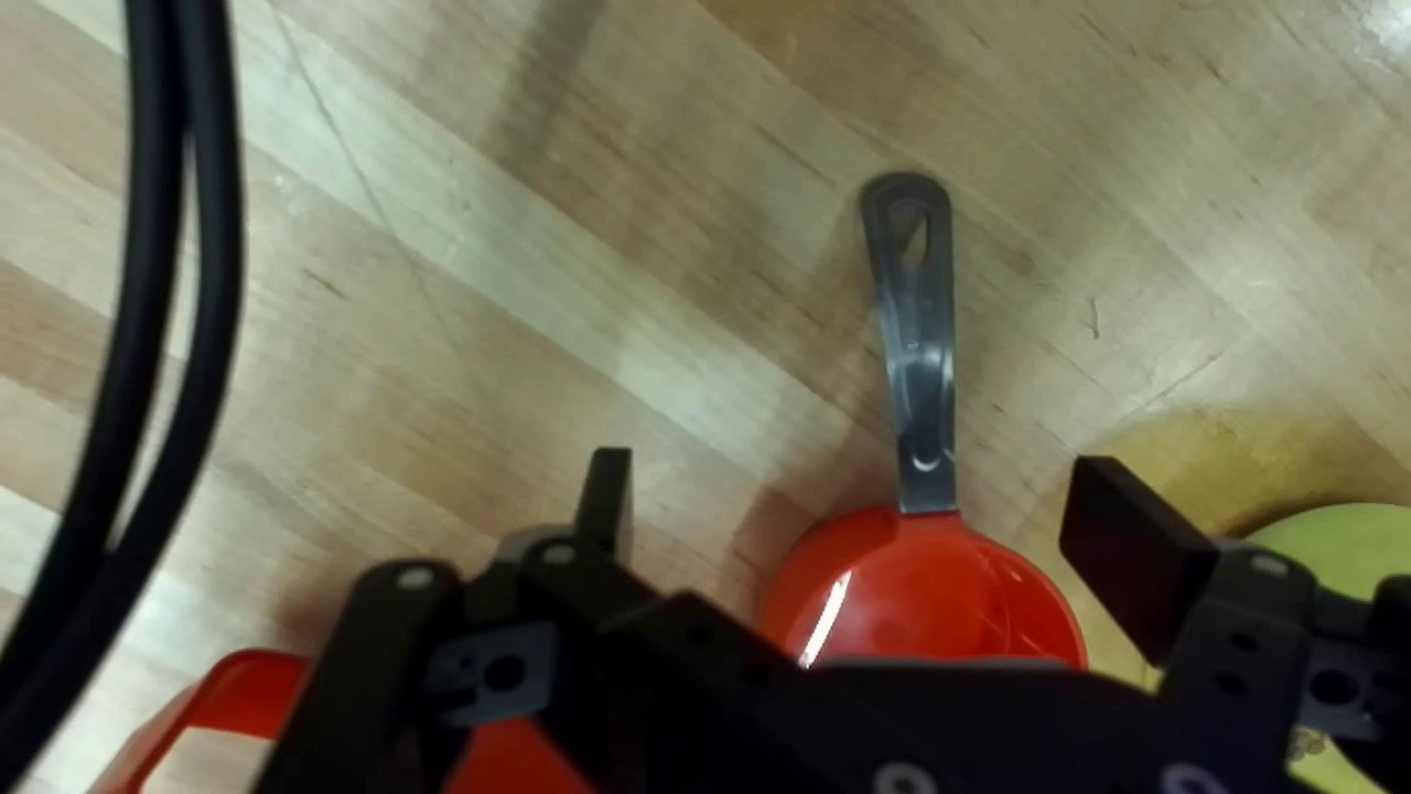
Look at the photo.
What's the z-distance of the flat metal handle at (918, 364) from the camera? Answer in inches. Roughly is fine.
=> Maybe 7 inches.
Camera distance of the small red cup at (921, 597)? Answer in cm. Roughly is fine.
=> I'd estimate 21 centimetres.
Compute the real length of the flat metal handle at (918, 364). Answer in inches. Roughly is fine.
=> It's about 3 inches long.
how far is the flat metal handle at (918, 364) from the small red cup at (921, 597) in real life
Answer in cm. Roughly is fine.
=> Somewhere around 7 centimetres.
